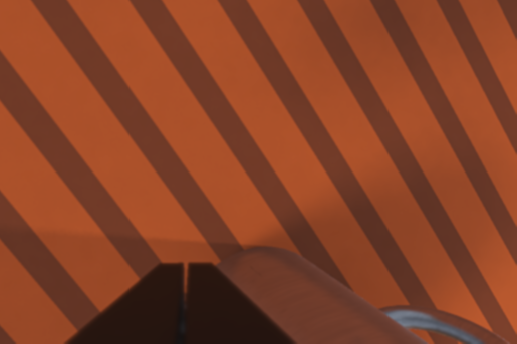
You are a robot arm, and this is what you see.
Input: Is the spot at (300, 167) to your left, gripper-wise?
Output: no
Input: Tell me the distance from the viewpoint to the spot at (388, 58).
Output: 0.260 m, roughly.
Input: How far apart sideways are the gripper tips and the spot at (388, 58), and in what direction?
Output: Maybe 0.094 m to the right.
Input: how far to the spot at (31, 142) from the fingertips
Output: I'd put it at 0.108 m.
